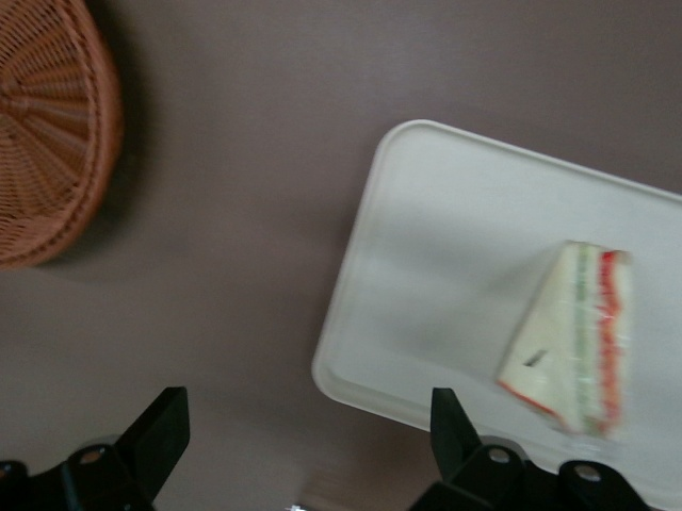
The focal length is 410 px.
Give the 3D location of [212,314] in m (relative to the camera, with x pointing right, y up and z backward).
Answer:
(-0.128, -0.052, -0.403)

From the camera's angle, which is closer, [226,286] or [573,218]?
[573,218]

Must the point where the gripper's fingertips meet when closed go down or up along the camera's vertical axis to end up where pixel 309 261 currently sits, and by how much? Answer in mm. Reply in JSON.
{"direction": "up", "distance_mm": 52}

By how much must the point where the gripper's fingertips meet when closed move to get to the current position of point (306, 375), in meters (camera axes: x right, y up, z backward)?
(-0.025, -0.060, -0.244)

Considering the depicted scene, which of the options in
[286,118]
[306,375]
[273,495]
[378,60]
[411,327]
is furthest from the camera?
[273,495]

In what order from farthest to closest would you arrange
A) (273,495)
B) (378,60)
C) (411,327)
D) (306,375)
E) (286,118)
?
1. (273,495)
2. (306,375)
3. (411,327)
4. (286,118)
5. (378,60)

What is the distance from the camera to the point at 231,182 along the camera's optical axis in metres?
0.36

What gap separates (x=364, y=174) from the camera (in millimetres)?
343

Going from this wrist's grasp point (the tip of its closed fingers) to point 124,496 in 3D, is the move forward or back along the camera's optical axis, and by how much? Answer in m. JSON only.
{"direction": "back", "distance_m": 0.080}

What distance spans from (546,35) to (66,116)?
0.39m

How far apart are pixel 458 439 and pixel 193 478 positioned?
0.46 meters

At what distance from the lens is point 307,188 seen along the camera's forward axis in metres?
0.35

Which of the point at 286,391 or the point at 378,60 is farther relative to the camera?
the point at 286,391

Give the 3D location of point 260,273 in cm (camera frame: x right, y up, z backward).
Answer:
(-7.7, -1.1, -38.3)

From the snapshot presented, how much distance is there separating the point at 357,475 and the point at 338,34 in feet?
1.37

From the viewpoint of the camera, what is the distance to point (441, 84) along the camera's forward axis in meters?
0.32

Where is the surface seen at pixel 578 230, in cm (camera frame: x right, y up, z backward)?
(18.8, 2.5, -33.0)

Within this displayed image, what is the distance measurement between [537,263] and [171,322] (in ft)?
1.14

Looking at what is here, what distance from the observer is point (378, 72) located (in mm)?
319

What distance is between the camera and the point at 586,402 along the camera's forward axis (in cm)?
30.0

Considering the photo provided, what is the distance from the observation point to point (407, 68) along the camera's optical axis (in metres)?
0.32

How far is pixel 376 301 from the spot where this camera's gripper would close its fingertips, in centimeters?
21.4

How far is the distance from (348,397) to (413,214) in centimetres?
18.9

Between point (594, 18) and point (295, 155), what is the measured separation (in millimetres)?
238

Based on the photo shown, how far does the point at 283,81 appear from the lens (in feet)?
1.08

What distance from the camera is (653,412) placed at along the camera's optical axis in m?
0.36
